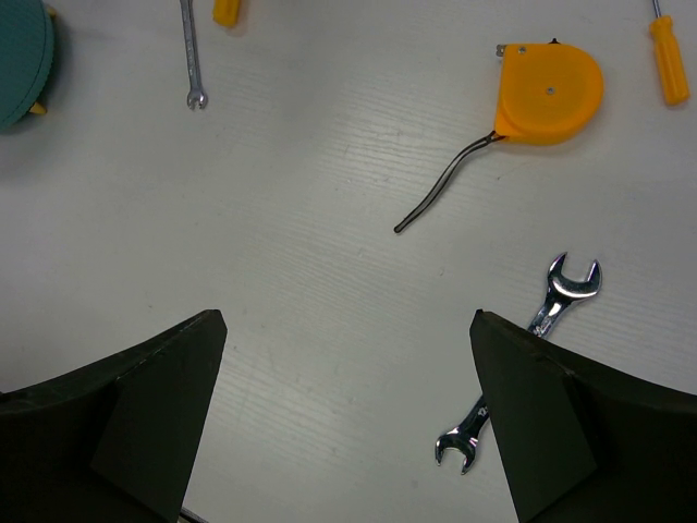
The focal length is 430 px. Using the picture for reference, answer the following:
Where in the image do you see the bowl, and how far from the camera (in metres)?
[22,56], 0.331 metres

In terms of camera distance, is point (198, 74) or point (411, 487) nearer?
point (411, 487)

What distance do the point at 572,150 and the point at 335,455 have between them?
0.24 m

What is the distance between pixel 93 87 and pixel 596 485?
42.7cm

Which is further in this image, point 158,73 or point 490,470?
point 158,73

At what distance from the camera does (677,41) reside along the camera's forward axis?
0.800 ft

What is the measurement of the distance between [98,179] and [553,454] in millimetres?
374

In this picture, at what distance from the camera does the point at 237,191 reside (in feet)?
1.03

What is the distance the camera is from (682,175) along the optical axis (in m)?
0.24

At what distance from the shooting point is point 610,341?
0.24 metres

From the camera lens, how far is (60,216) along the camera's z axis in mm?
357

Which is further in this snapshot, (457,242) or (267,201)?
(267,201)

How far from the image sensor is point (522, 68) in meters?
0.25

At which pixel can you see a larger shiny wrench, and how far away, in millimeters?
(545, 318), 248 millimeters

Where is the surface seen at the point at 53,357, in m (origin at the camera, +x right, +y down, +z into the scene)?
(-0.237, 0.080, 0.345)

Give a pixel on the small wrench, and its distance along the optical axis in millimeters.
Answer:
(193, 56), 333 millimeters

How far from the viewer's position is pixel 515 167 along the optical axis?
0.861ft

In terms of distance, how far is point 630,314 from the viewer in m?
0.24

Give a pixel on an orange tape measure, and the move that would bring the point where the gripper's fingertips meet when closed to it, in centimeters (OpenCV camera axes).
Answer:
[550,92], offset (11.7, -11.6, 9.3)

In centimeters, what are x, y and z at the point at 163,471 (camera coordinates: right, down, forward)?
(-4.3, 5.1, 10.2)

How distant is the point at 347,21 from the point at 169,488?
303 mm
